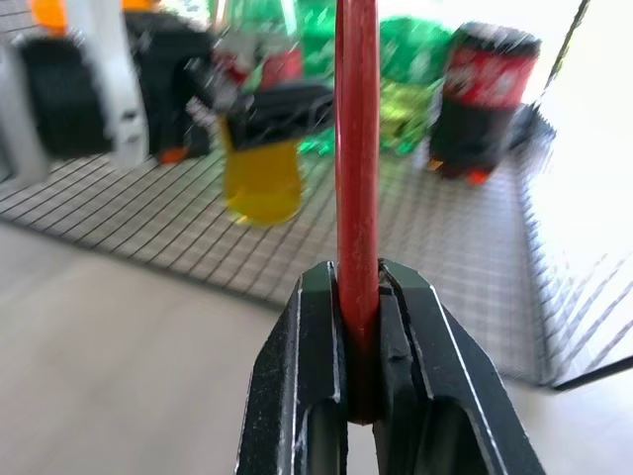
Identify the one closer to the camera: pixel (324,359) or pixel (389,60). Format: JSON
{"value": "pixel (324,359)"}
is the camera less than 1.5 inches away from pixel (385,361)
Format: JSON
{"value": false}
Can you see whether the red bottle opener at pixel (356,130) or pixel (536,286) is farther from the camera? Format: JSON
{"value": "pixel (536,286)"}
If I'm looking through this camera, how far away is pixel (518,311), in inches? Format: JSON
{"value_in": 8.5}
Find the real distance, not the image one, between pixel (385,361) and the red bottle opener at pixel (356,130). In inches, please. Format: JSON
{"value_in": 1.5}
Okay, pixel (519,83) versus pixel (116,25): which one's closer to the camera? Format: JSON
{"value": "pixel (116,25)"}
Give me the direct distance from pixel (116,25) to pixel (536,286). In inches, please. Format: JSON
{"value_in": 9.8}
